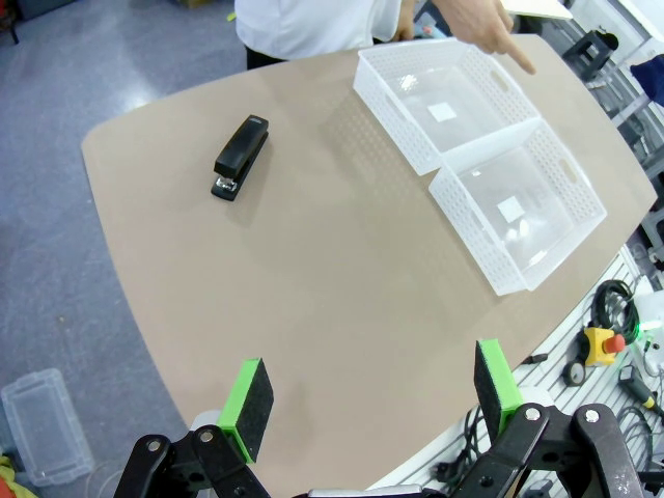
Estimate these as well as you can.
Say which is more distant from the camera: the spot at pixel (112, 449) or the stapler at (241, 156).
the spot at pixel (112, 449)
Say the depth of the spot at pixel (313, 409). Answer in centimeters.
40.5 cm
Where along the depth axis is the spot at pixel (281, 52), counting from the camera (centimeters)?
65.6 cm
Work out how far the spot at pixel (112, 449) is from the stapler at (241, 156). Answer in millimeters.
1181 mm
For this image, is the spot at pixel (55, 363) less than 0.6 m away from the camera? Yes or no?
no
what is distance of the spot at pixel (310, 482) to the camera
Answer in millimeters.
372 mm
